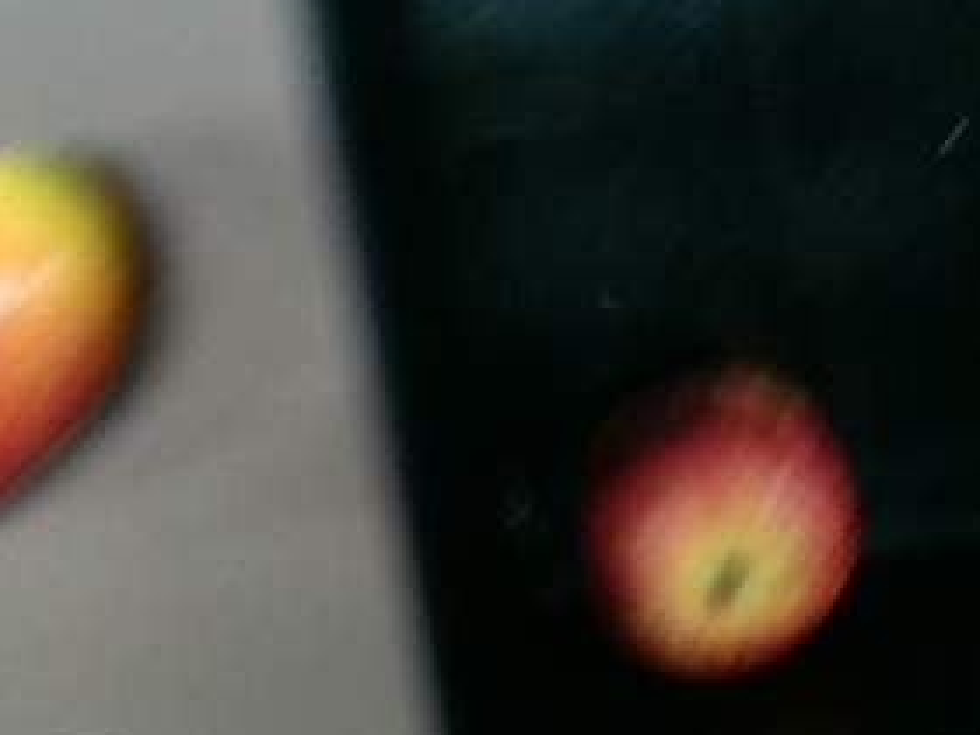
If the hand sits mid-frame, which side of it, left or right, has less room to spare because of the apple at x=722, y=495? right
Would someone who claims the box at x=768, y=8 lies right of the image centre be mistaken? no
